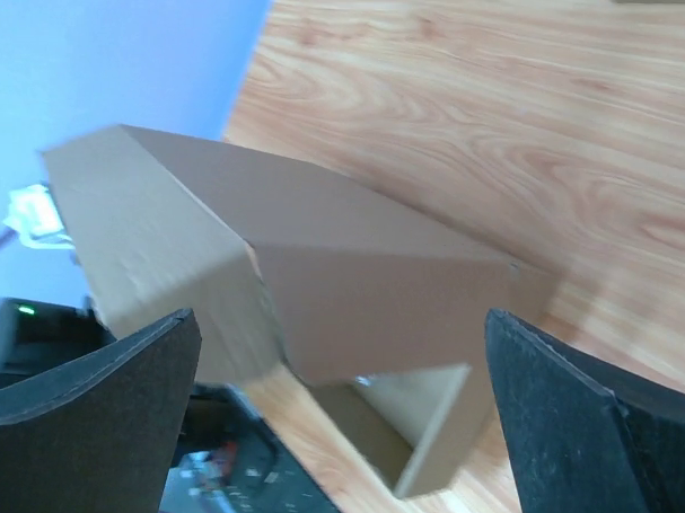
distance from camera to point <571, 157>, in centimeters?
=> 37.5 cm
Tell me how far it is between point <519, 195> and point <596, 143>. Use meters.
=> 0.067 m
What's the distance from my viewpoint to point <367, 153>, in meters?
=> 0.517 m
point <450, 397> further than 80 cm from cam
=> no
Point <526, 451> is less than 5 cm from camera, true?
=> no
